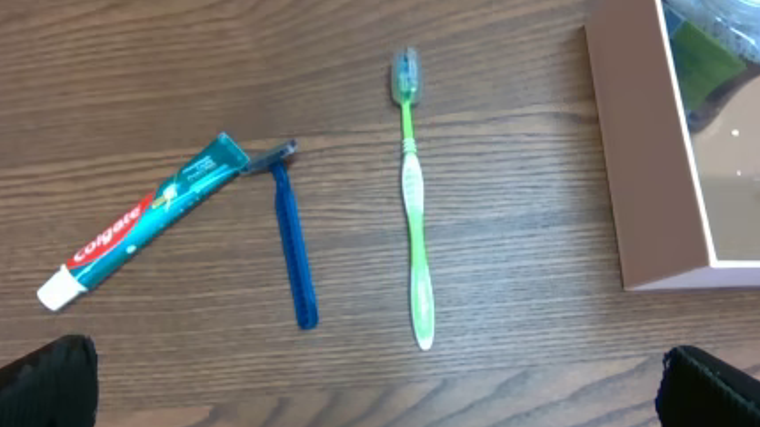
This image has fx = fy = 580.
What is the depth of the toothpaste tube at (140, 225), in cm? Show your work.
Actual size ≈ 14.8 cm
Edges: (43, 304), (237, 147)
Size in pixels = √((237 − 43)² + (304 − 147)²) = 250 px
Depth = focal length × actual size ÷ size in pixels = 580 × 14.8 ÷ 250 = 34.3 cm
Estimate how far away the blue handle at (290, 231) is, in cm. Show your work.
Actual size ≈ 10.7 cm
Edges: (277, 161), (310, 328)
Size in pixels = √((310 − 277)² + (328 − 161)²) = 170 px
Depth = focal length × actual size ÷ size in pixels = 580 × 10.7 ÷ 170 = 36.5 cm
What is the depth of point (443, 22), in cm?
40.7
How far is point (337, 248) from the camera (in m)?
0.358
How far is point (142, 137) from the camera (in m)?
0.387
